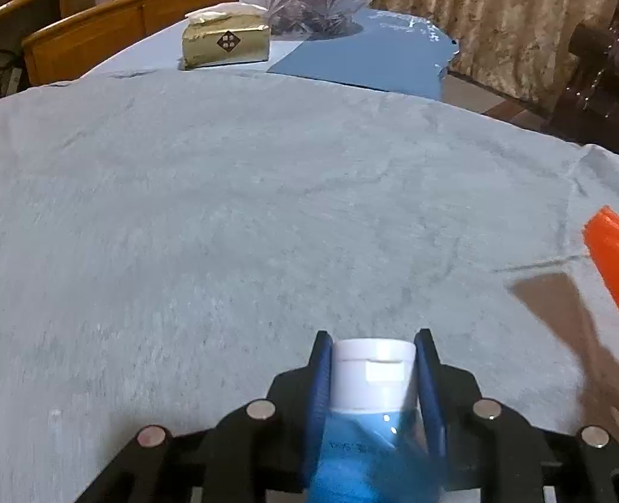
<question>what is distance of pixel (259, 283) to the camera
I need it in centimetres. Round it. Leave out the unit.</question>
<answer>19</answer>
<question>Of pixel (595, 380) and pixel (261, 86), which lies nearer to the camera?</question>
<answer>pixel (595, 380)</answer>
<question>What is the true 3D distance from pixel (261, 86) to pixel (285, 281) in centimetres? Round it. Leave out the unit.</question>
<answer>25</answer>
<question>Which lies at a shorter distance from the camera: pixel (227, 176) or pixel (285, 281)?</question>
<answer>pixel (285, 281)</answer>
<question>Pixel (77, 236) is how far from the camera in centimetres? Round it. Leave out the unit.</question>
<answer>22</answer>
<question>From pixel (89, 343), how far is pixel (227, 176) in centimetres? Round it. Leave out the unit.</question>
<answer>15</answer>
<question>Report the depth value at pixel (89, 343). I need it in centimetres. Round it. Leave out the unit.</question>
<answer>17</answer>
